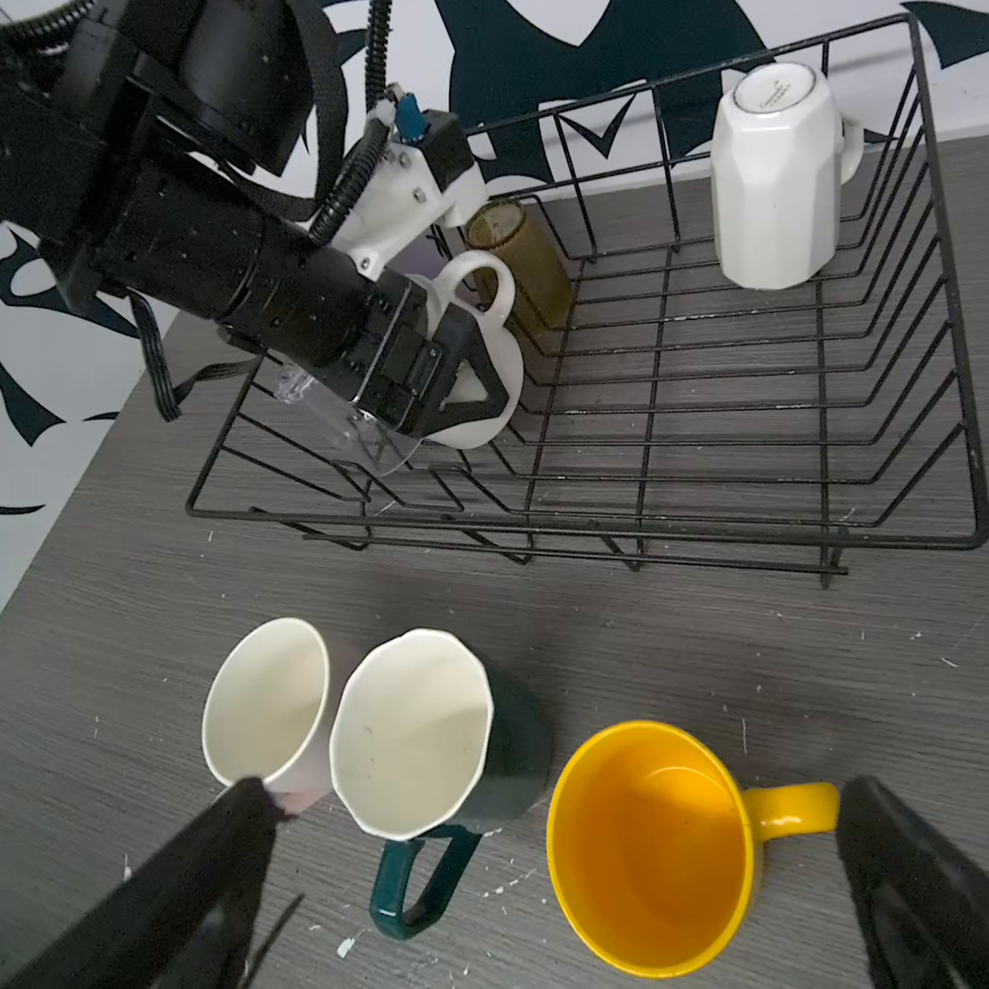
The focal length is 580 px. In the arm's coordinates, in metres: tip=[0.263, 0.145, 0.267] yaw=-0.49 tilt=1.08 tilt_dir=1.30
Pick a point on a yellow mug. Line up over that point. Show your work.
Yellow mug: pixel (657, 827)
Where the gripper would land: (741, 850)
Offset right in the image: about -0.041 m
Offset up in the image: about 0.010 m
Image right, in the arm's axes = (cos(yaw), sin(yaw)) = (cos(-0.49), sin(-0.49)) = (0.882, -0.471)
Image up, in the arm's axes = (-sin(yaw), cos(yaw)) = (0.471, 0.882)
Move = offset right * image right + offset up * image up = -0.041 * (0.882, -0.471) + 0.010 * (0.471, 0.882) = (-0.031, 0.028) m
Goal = tip + move = (0.263, 0.145) + (-0.031, 0.028) = (0.232, 0.173) m
Distance to move = sqrt((-0.031)^2 + 0.028^2) = 0.042 m
Lined up before the move (within 0.02 m)? 0.042 >= 0.02, so no
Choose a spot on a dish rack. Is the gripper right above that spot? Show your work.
Dish rack: pixel (732, 427)
Where the gripper would land: (741, 850)
Offset right in the image: about 0.035 m
Offset up in the image: about 0.234 m
Image right, in the arm's axes = (cos(yaw), sin(yaw)) = (cos(-0.49), sin(-0.49)) = (0.882, -0.471)
Image up, in the arm's axes = (-sin(yaw), cos(yaw)) = (0.471, 0.882)
Move = offset right * image right + offset up * image up = 0.035 * (0.882, -0.471) + 0.234 * (0.471, 0.882) = (0.141, 0.190) m
Goal = tip + move = (0.263, 0.145) + (0.141, 0.190) = (0.404, 0.335) m
Distance to move = sqrt(0.141^2 + 0.190^2) = 0.237 m
Lined up (within 0.02 m)? 0.237 >= 0.02, so no
